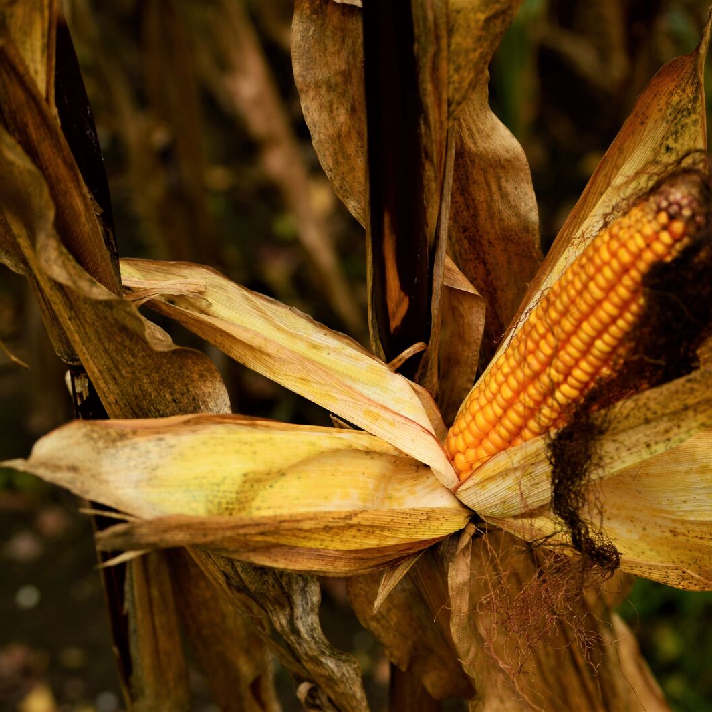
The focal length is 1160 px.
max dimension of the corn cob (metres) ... 0.16
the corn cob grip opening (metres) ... 0.04
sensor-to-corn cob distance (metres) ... 0.49
